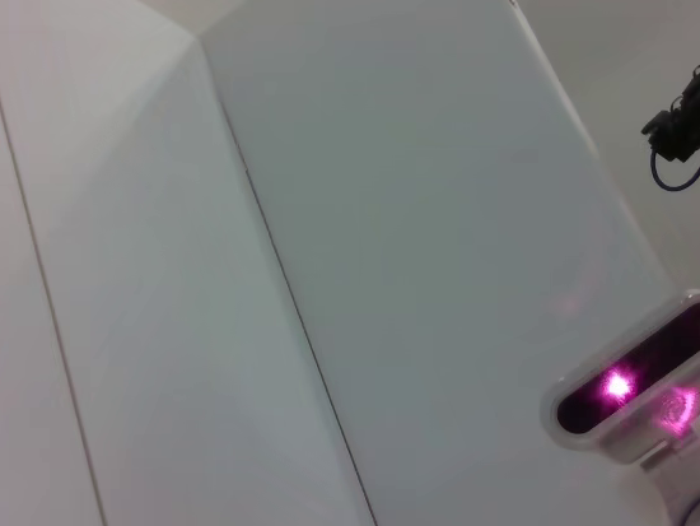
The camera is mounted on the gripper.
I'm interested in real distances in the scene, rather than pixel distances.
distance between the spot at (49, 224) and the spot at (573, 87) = 119 centimeters
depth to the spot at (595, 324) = 78 centimeters
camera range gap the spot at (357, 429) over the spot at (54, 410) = 31 centimeters
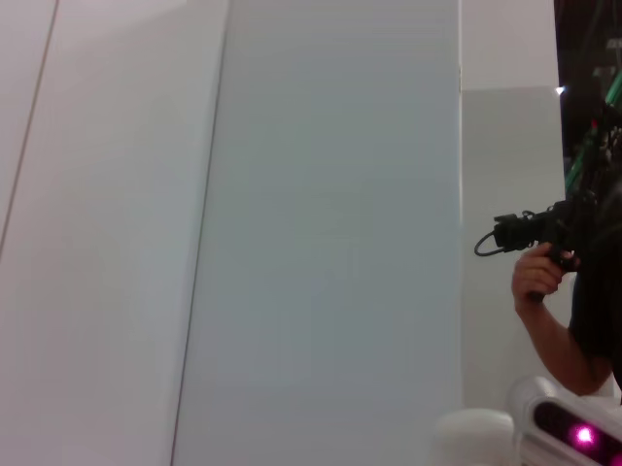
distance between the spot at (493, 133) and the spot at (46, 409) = 135 centimeters
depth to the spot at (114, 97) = 68 centimeters
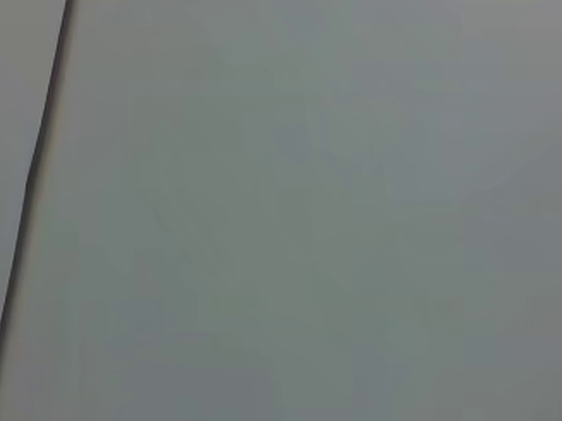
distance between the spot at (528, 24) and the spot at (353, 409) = 23 centimeters
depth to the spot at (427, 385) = 50 centimeters
